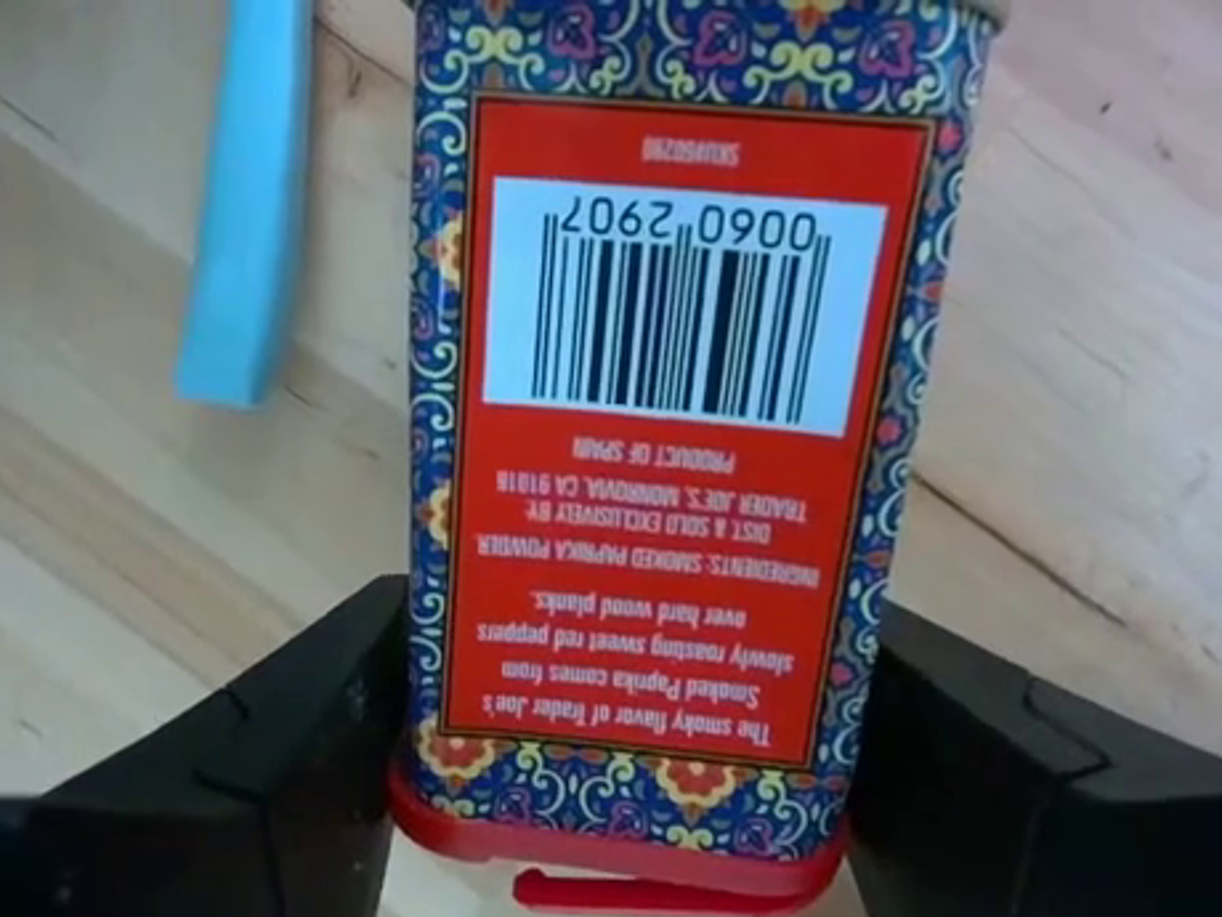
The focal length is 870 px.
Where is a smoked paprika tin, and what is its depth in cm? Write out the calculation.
Pixel: (689, 155)
Opposite edges: (413, 442), (905, 459)
Size in pixels = √((905 - 413)² + (459 - 442)²) = 492 px
Physical size ≈ 4.3 cm
Depth = focal length × physical size / size in pixels = 870 × 4.3 / 492 = 7.6 cm
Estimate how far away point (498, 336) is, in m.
0.076
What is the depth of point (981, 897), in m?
0.067
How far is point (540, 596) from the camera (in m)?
0.082
